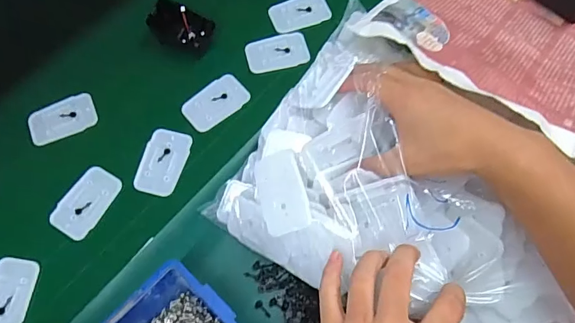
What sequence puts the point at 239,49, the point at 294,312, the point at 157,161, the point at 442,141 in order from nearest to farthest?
the point at 442,141 → the point at 294,312 → the point at 157,161 → the point at 239,49

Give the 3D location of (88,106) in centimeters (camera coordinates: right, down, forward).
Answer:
(-21.8, -6.1, 46.0)

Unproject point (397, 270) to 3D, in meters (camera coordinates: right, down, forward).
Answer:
(0.077, 0.076, 0.293)

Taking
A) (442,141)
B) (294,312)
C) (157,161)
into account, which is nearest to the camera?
(442,141)

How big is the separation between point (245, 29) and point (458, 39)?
23.5 centimetres

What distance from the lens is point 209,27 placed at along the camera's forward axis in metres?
0.481

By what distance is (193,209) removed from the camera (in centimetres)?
40.5

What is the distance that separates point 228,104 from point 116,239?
0.179 metres

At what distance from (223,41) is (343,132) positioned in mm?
211

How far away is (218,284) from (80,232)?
0.481 feet

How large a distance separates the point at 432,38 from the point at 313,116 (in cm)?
14.7

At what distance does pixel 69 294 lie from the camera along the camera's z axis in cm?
38.8

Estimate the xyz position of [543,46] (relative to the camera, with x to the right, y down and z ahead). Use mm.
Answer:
(280, -126, 458)

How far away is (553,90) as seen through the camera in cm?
41.0

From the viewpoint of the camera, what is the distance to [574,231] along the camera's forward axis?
0.285m

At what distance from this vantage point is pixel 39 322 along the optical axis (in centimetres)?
37.9

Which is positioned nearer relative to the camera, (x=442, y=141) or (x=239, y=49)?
(x=442, y=141)

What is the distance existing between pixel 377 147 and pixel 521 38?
25.3 cm

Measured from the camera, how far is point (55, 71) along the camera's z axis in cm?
49.2

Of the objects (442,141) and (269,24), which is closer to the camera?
(442,141)

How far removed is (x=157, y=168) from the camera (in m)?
0.428

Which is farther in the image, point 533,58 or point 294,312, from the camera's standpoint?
point 533,58

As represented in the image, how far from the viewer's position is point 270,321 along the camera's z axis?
36.9 cm
